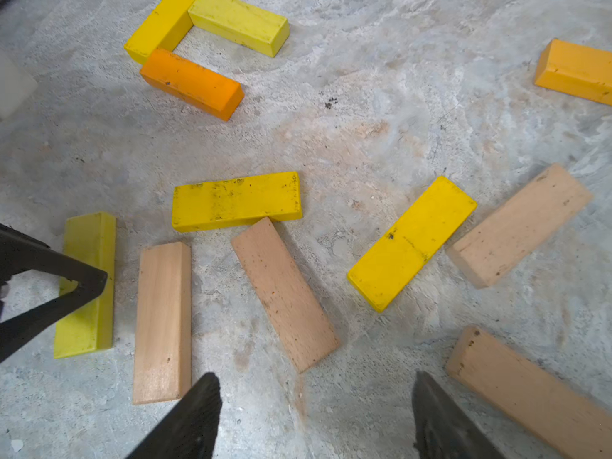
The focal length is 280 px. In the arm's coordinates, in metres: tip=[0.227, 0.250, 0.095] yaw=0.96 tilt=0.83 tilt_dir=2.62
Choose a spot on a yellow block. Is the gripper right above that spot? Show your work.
Yellow block: at (582, 72)
Spot straight below the gripper: (325, 362)
Offset right in the picture ~ 0.187 m
Offset up in the picture ~ 0.182 m
Picture right, in the arm's axes = (cos(yaw), sin(yaw)) = (cos(0.96), sin(0.96)) = (0.574, 0.819)
Picture up, in the arm's axes = (-sin(yaw), cos(yaw)) = (-0.819, 0.574)
Move = offset right * picture right + offset up * picture up = 0.187 * (0.574, 0.819) + 0.182 * (-0.819, 0.574) = (-0.042, 0.258) m
Target = tip + move = (0.227, 0.250) + (-0.042, 0.258) = (0.185, 0.508) m
Distance to move = sqrt((-0.042)**2 + 0.258**2) = 0.261 m
Lined up (within 0.02 m)? 0.261 >= 0.02, so no
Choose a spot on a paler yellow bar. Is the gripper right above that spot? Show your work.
Paler yellow bar: at (222, 203)
Spot straight below the gripper: (325, 362)
Offset right in the picture ~ -0.072 m
Offset up in the picture ~ 0.095 m
Picture right, in the arm's axes = (cos(yaw), sin(yaw)) = (cos(0.96), sin(0.96)) = (0.574, 0.819)
Picture up, in the arm's axes = (-sin(yaw), cos(yaw)) = (-0.819, 0.574)
Move = offset right * picture right + offset up * picture up = -0.072 * (0.574, 0.819) + 0.095 * (-0.819, 0.574) = (-0.119, -0.004) m
Target = tip + move = (0.227, 0.250) + (-0.119, -0.004) = (0.108, 0.246) m
Distance to move = sqrt((-0.119)**2 + (-0.004)**2) = 0.119 m
Lined up (within 0.02 m)? 0.119 >= 0.02, so no
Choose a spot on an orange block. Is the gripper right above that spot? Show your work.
Orange block: at (214, 92)
Spot straight below the gripper: (325, 362)
Offset right in the picture ~ -0.087 m
Offset up in the picture ~ 0.186 m
Picture right, in the arm's axes = (cos(yaw), sin(yaw)) = (cos(0.96), sin(0.96)) = (0.574, 0.819)
Picture up, in the arm's axes = (-sin(yaw), cos(yaw)) = (-0.819, 0.574)
Move = offset right * picture right + offset up * picture up = -0.087 * (0.574, 0.819) + 0.186 * (-0.819, 0.574) = (-0.202, 0.036) m
Target = tip + move = (0.227, 0.250) + (-0.202, 0.036) = (0.025, 0.286) m
Distance to move = sqrt((-0.202)**2 + 0.036**2) = 0.205 m
Lined up (within 0.02 m)? 0.205 >= 0.02, so no
